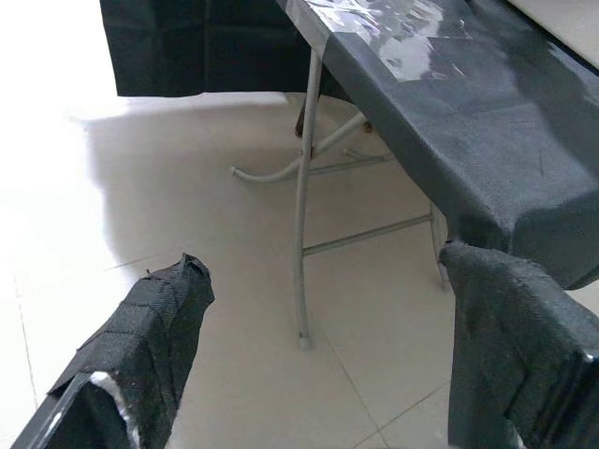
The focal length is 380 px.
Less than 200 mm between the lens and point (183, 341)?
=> yes
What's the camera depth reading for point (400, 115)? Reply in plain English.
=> 229 mm, roughly.
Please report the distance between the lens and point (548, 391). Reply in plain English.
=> It's roughly 63 mm from the lens.
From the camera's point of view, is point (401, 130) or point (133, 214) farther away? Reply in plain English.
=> That's point (133, 214).
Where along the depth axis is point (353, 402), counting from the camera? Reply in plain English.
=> I'd say 794 mm.
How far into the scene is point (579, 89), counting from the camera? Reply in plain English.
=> Depth: 266 mm.
